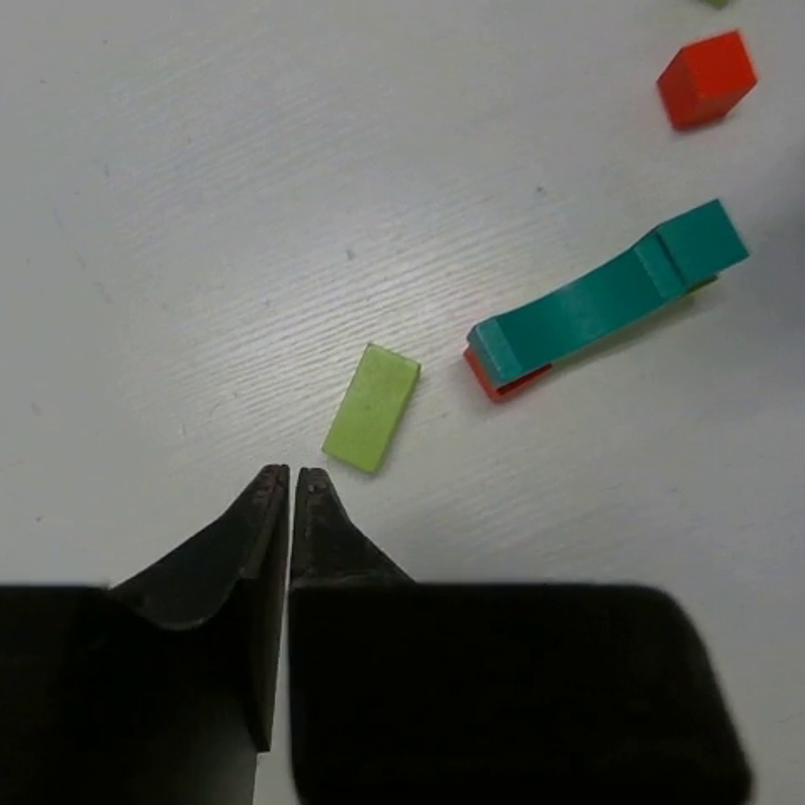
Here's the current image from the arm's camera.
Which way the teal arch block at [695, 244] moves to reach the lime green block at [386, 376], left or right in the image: left.
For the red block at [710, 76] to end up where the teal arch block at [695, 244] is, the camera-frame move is 2.2 cm left, 7.6 cm down and 2.7 cm back.
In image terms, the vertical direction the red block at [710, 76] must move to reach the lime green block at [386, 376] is down.
